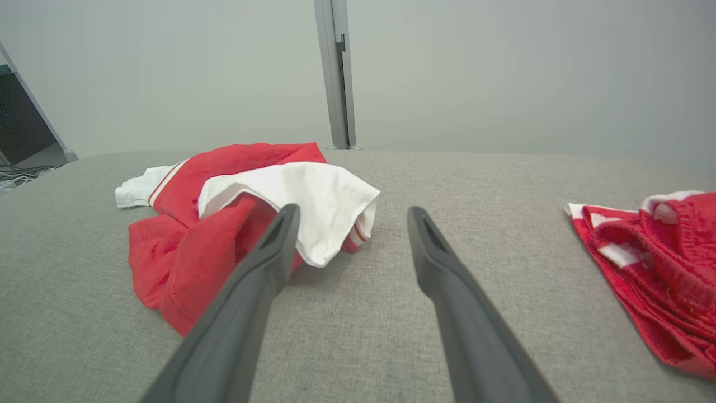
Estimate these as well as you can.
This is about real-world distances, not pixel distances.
point-to-point distance the spot at pixel (541, 281)–the spot at pixel (647, 143)	0.652 meters
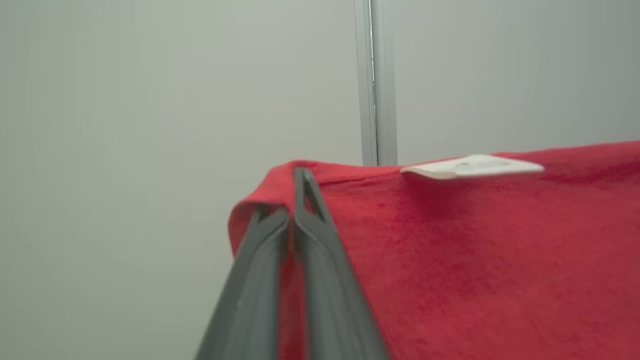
point-to-point distance the spot at pixel (193, 60)–the spot at pixel (35, 345)	0.603 meters
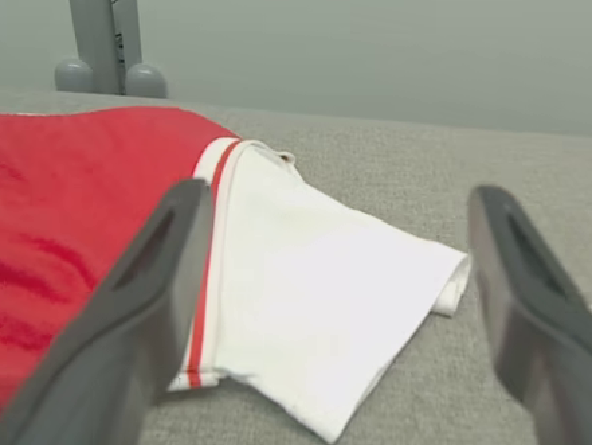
point-to-point distance the spot at pixel (317, 336)–the spot at pixel (387, 229)	0.063 meters
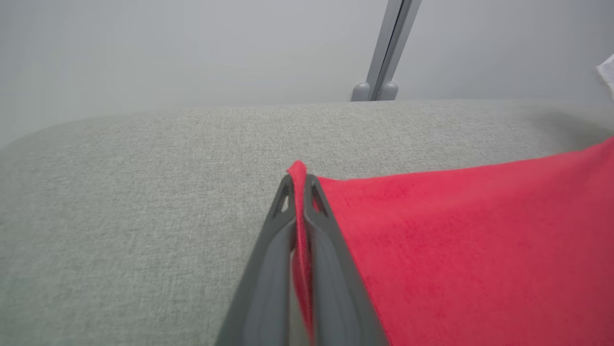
point-to-point distance the spot at pixel (96, 169)–the spot at pixel (277, 228)	0.181 meters
